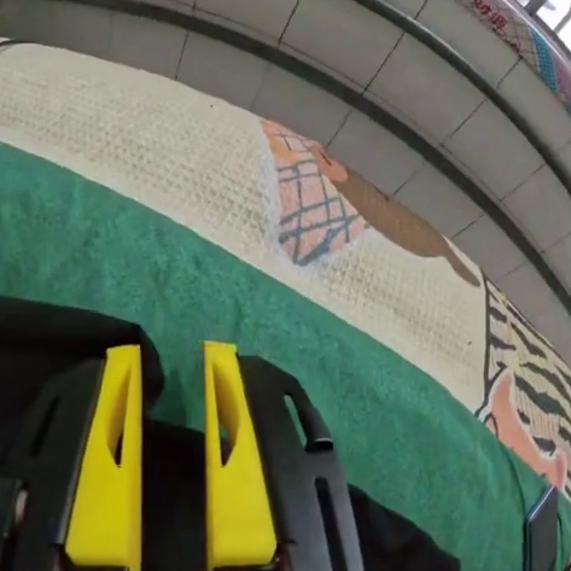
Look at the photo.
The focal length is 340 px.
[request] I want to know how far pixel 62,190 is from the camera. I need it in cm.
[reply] 22.6 cm.
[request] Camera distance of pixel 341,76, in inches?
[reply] 30.3 in.
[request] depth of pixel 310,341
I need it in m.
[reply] 0.260 m.
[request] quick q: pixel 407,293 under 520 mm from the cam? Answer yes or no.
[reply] Yes.
